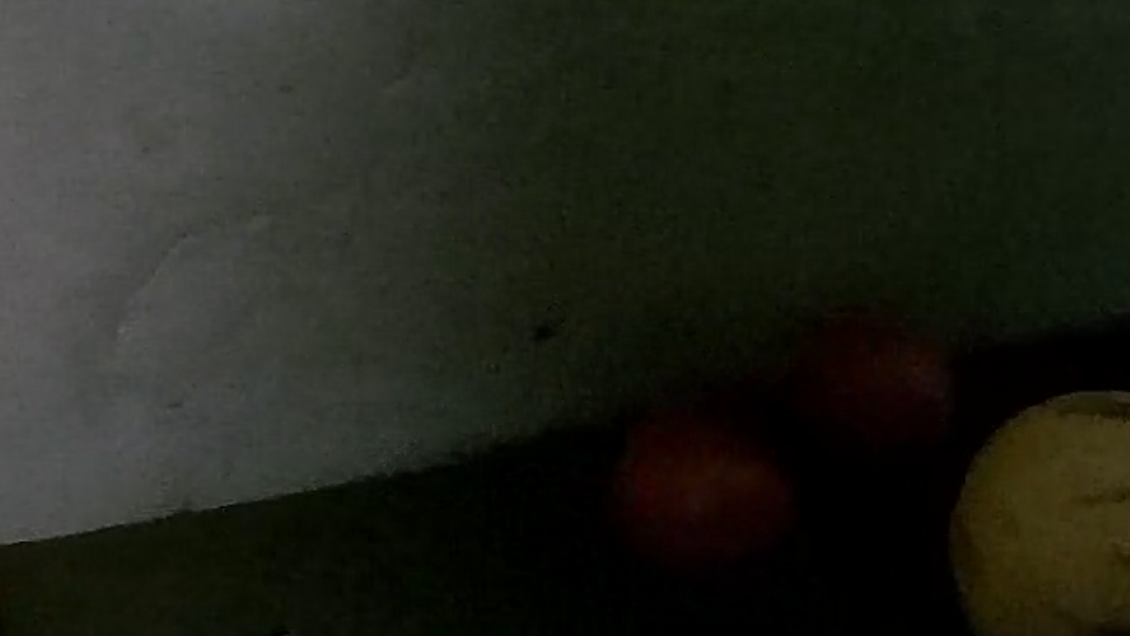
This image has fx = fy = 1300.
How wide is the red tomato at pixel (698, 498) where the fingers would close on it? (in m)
0.030
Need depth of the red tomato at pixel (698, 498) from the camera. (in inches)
8.2
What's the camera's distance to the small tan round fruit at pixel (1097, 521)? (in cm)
18.7
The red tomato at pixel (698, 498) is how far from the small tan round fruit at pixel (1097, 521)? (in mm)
64
